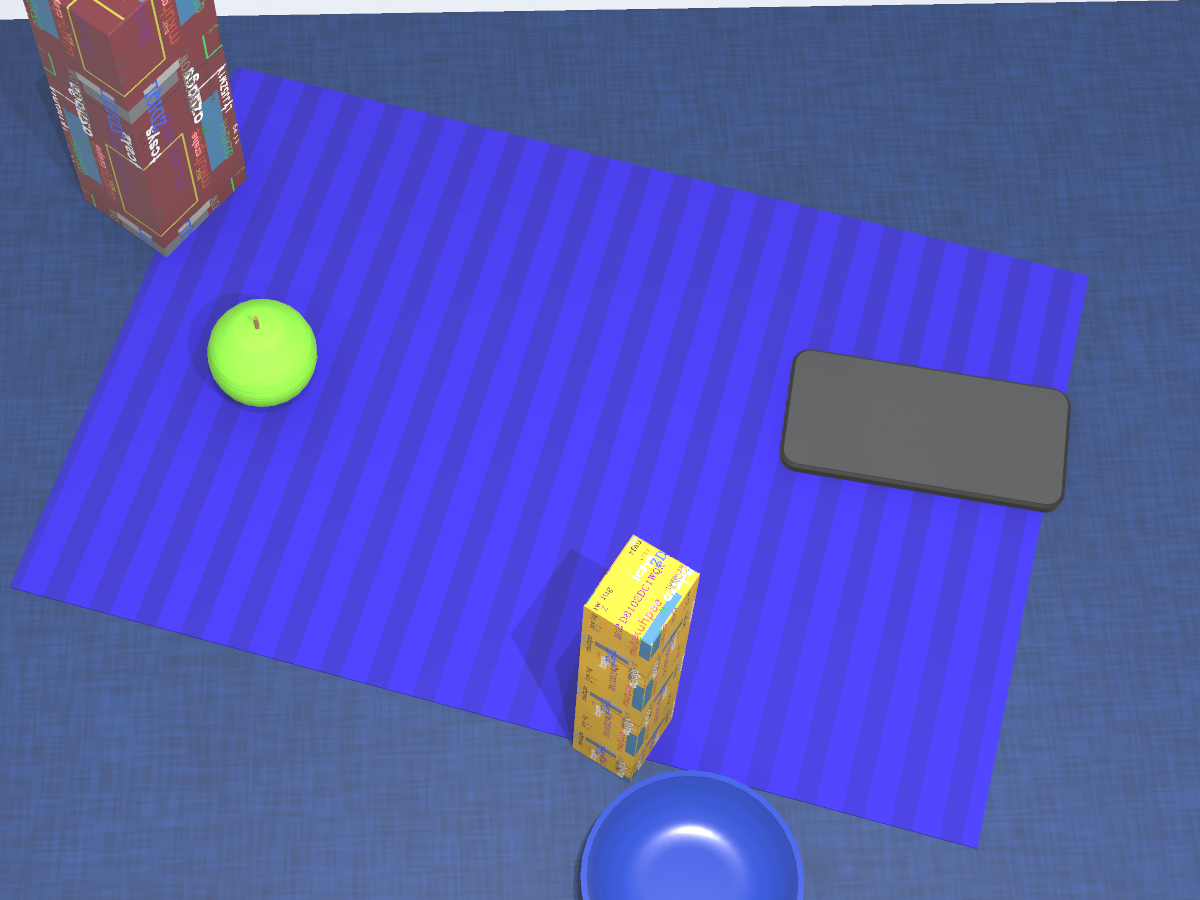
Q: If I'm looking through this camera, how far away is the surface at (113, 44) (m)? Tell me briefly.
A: 1.091 m.
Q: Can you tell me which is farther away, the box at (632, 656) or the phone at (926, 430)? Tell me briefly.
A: It's the phone.
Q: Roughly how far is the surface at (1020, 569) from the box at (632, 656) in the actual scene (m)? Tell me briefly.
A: Straight line: 0.305 m.
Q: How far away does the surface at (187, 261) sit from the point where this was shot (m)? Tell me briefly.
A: That's 1.267 m.
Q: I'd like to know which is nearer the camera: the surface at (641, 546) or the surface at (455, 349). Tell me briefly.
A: The surface at (641, 546) is nearer.
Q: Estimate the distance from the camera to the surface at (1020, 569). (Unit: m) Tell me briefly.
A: Looks like 1.196 m.
